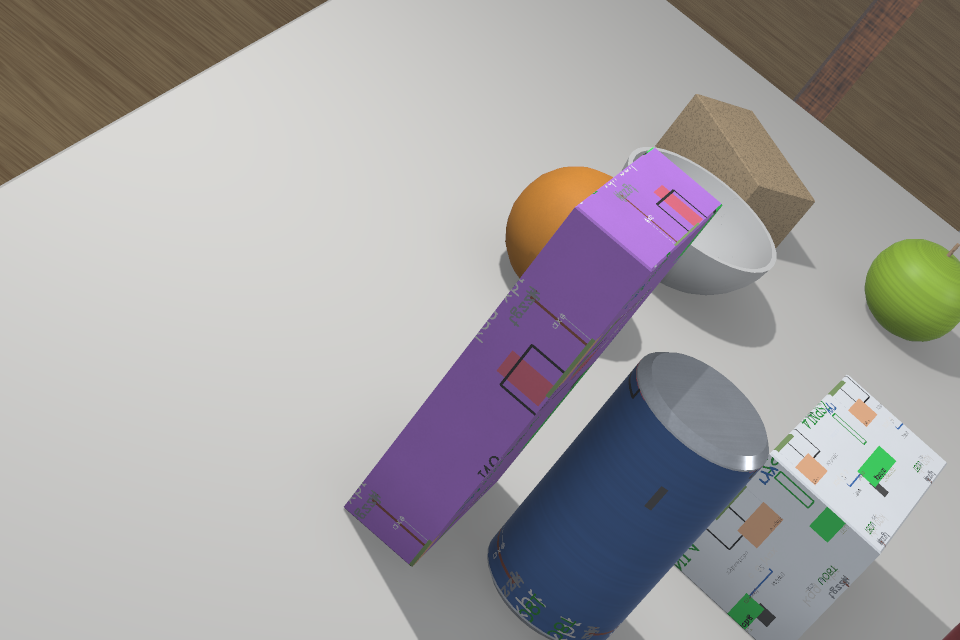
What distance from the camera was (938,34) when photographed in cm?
487.9

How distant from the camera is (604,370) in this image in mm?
1110

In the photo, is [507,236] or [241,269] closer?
[241,269]

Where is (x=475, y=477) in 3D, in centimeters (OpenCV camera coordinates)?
(-0.2, 6.4, 86.6)

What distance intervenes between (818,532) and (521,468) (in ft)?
0.458

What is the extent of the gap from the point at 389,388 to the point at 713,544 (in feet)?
0.551

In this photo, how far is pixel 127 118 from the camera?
3.367 feet

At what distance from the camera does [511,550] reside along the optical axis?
90.5 centimetres

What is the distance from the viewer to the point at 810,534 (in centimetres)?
97.4

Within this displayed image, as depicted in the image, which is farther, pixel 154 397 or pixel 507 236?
pixel 507 236

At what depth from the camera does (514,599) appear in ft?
2.959

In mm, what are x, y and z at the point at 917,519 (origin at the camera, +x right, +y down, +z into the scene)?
(243, 111, 1187)

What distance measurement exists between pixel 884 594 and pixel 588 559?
0.279 metres

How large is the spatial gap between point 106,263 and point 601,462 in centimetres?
23.5

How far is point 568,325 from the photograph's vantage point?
2.718 feet

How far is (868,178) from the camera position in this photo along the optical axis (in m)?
1.540

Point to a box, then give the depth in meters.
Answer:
(741,160), 1.302 meters

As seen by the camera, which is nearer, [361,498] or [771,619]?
[361,498]
